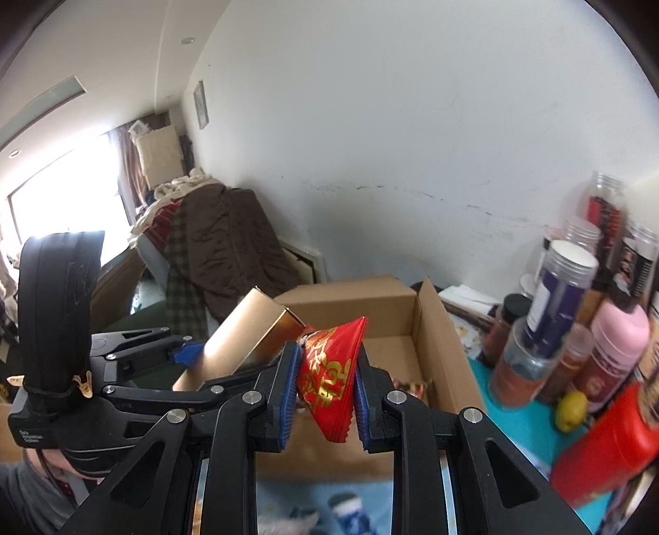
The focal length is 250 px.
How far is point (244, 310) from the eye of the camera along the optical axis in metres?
0.16

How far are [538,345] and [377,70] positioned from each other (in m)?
0.57

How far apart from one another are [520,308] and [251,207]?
815mm

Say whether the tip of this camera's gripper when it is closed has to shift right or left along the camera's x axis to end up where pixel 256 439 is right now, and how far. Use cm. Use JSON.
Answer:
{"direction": "left", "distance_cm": 2.1}

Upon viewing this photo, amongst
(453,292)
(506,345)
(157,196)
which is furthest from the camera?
(157,196)

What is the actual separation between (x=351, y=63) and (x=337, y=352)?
64.2 cm

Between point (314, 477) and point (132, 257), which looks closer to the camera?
point (314, 477)

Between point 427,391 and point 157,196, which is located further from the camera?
point 157,196

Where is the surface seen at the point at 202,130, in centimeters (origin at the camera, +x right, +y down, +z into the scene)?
(-99.7, -123.1, 163.3)

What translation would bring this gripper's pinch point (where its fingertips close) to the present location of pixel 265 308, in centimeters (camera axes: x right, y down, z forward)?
(-3.7, -2.0, 2.2)

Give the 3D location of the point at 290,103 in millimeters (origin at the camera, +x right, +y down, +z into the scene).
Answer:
(-111, -584, 678)

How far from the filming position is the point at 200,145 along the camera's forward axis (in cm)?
187.6

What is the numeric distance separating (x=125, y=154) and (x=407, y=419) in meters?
3.55

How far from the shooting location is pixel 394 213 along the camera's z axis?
56.6 centimetres

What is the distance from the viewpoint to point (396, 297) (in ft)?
1.16

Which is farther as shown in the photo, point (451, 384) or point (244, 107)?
point (244, 107)

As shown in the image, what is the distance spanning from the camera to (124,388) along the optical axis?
91mm

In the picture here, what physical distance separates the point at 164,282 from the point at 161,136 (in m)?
2.46

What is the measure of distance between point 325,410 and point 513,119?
45.4 cm

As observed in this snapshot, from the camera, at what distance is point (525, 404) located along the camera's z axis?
0.763ft

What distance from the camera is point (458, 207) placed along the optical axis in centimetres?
42.2

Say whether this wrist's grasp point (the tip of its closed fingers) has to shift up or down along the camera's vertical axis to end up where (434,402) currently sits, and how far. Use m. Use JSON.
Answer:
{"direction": "down", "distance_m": 0.108}

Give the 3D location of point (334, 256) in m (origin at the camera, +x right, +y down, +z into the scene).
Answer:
(0.033, -0.084, 0.856)

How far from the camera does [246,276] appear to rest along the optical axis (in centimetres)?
81.8

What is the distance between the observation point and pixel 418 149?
17.14 inches

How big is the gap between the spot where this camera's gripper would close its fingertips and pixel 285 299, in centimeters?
27.4

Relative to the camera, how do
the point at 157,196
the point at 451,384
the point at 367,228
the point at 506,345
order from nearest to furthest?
the point at 451,384 → the point at 506,345 → the point at 367,228 → the point at 157,196
